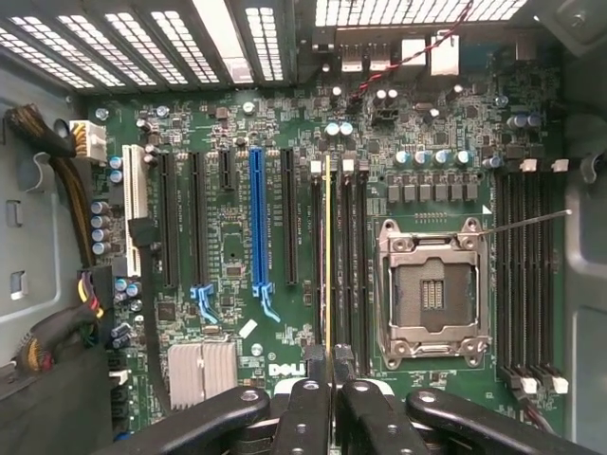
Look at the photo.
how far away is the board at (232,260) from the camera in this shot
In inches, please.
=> 10.0 in.
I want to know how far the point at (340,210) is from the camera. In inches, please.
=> 9.9 in.
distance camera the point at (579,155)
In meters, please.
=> 0.239 m.
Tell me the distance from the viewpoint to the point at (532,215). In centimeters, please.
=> 24.9 cm.
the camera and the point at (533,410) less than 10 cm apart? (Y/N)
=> N.
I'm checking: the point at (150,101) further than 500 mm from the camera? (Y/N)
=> N.
